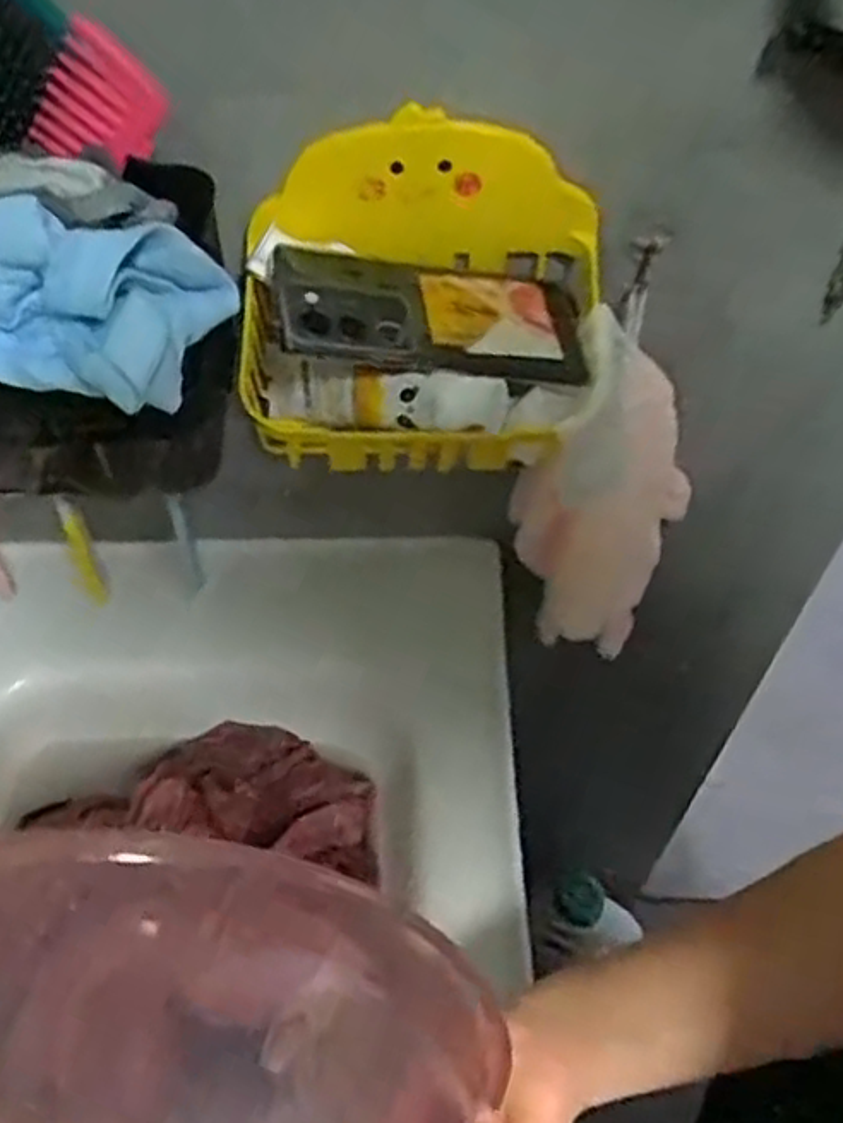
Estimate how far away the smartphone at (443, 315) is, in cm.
54.5
